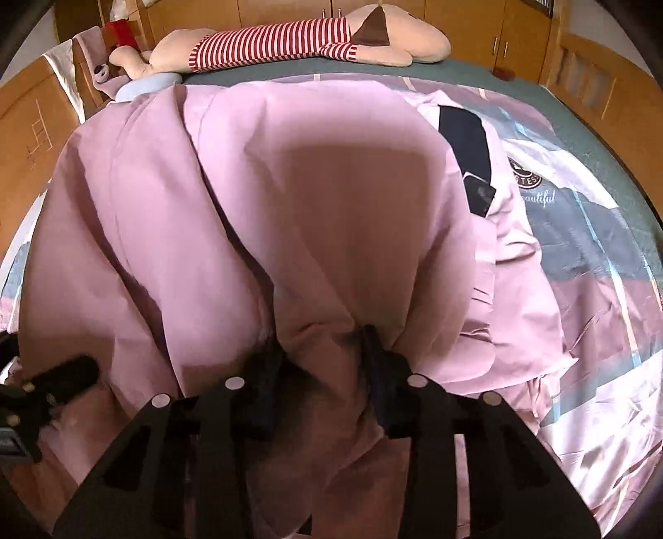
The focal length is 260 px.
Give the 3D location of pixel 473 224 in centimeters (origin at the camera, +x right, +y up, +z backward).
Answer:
(9.9, 3.2, -15.1)

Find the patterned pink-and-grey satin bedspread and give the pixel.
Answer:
[589,265]

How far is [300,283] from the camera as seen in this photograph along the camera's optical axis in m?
0.100

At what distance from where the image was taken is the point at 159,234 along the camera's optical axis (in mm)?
93

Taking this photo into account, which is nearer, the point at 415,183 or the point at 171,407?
the point at 171,407

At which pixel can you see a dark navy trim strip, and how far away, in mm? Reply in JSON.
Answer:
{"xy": [464, 133], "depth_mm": 170}

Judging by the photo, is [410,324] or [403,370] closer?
[403,370]

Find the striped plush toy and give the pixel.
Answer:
(290,44)

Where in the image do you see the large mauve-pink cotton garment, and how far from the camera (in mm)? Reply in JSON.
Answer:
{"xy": [232, 199], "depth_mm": 99}

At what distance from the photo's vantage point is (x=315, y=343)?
0.323 feet

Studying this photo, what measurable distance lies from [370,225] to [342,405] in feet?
0.264

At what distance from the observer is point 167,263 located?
0.091 meters

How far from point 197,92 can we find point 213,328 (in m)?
0.161

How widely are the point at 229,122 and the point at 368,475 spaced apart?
0.189m

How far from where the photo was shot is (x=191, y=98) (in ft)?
0.411

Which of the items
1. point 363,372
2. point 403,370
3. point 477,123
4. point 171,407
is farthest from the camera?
point 477,123

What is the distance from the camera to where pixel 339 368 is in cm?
9.8

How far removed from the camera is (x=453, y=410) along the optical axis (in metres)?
0.063

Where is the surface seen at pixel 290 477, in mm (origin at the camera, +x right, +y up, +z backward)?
(-16, -89, -82)

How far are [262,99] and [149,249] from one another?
94 millimetres

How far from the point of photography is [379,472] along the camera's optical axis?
3.79 inches
